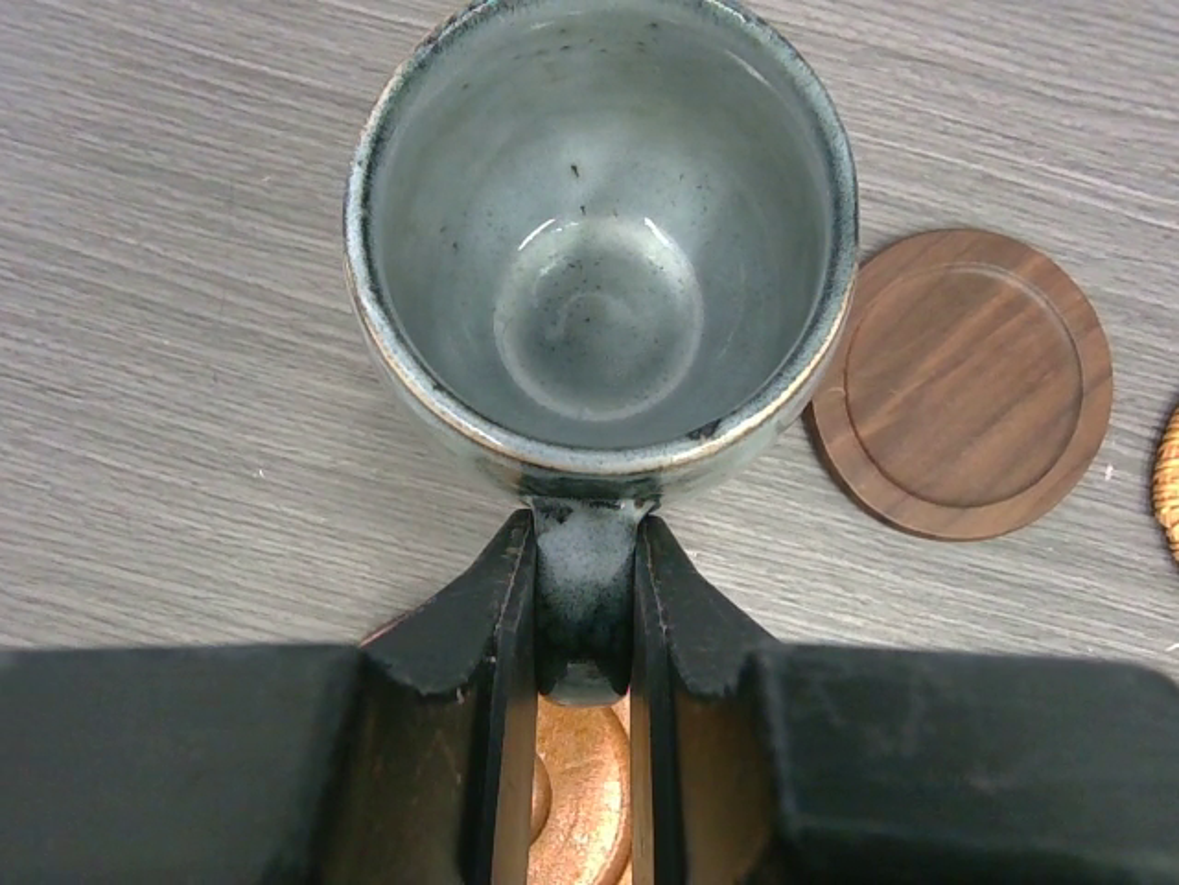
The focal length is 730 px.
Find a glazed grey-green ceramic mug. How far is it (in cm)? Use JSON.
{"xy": [599, 212], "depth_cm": 14.5}
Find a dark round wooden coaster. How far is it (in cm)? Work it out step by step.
Position in the image: (960, 406)
Edges: (915, 531), (1024, 243)
Span in the image = √((1024 − 915)² + (531 − 243)²) = 308 px
True span ≈ 8.9 cm
Distance = focal length × true span / span in the image = 730 × 8.9 / 308 = 21.1 cm
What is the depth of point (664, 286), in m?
0.146
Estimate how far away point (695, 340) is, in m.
0.146
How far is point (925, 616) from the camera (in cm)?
21.2
